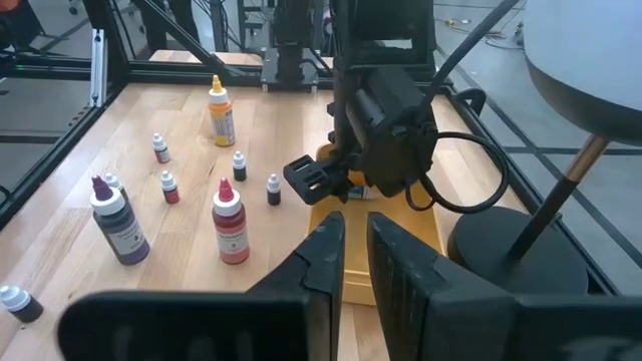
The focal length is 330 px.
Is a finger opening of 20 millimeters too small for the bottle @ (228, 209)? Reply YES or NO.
YES
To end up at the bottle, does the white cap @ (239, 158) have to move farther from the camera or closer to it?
closer
